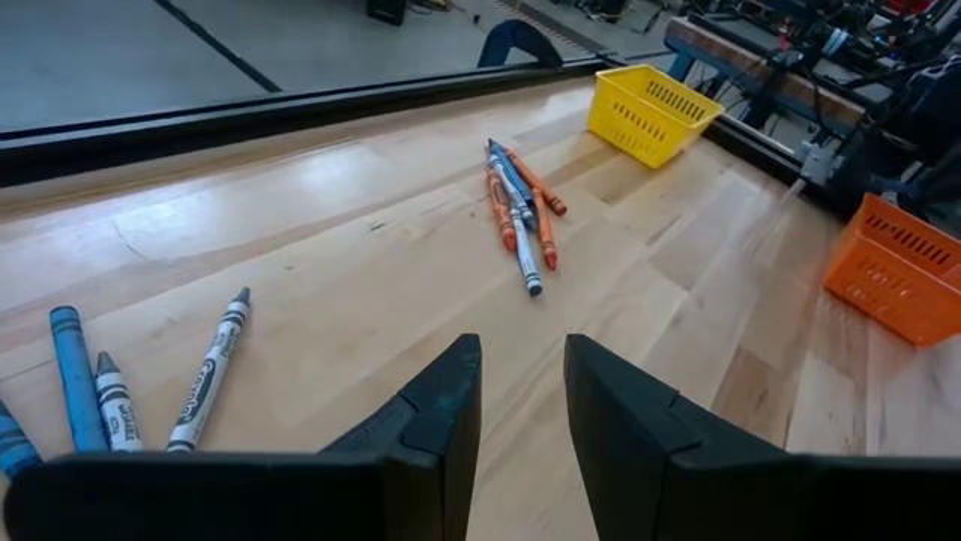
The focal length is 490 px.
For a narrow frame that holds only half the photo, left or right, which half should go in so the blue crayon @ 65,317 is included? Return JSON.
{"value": "left"}

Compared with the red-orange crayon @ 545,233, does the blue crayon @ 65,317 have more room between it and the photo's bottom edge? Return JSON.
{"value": "no"}

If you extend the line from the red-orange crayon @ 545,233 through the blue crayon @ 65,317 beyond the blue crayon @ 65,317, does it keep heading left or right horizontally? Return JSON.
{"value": "left"}

